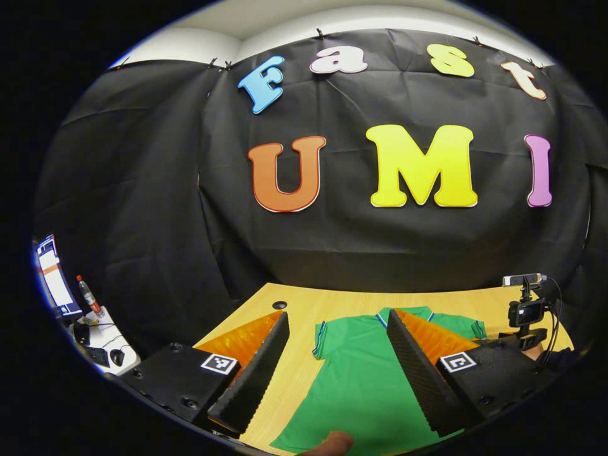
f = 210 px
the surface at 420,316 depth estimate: 45.0 cm
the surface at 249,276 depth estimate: 85.4 cm
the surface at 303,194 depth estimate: 68.4 cm
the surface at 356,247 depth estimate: 64.1 cm
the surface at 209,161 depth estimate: 78.0 cm
